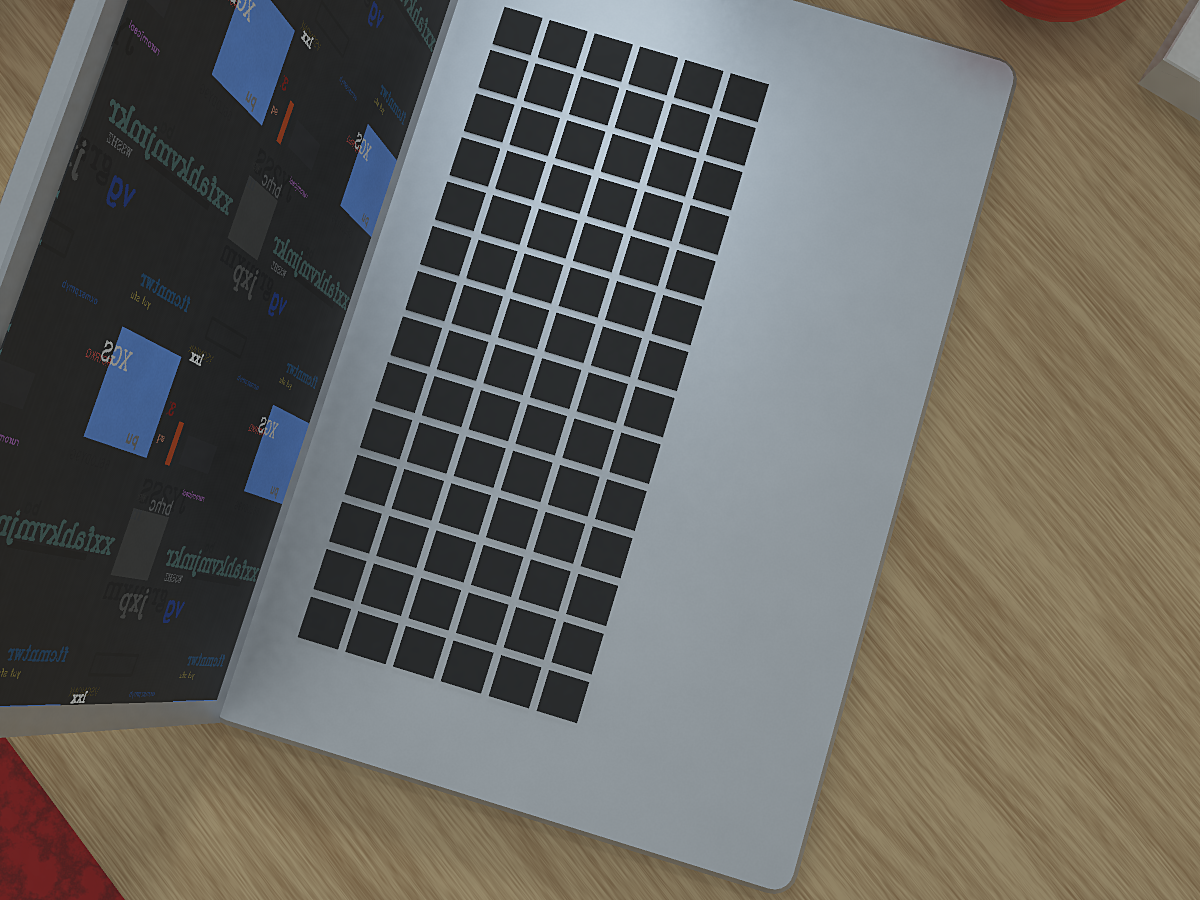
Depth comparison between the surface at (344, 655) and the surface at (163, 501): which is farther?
Comparing the surface at (163, 501) and the surface at (344, 655), the more distant object is the surface at (344, 655).
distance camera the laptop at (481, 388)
From the viewpoint of this photo, the laptop at (481, 388) is 0.527 m away.
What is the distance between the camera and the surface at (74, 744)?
The surface at (74, 744) has a depth from the camera of 0.521 m.
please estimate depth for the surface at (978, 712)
From the viewpoint of this photo, the surface at (978, 712) is 0.526 m away.
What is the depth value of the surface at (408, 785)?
Seen from the camera, the surface at (408, 785) lies at a depth of 0.521 m.
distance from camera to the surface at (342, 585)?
From the viewpoint of this photo, the surface at (342, 585) is 0.517 m away.
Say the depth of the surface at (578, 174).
The surface at (578, 174) has a depth from the camera of 0.537 m.
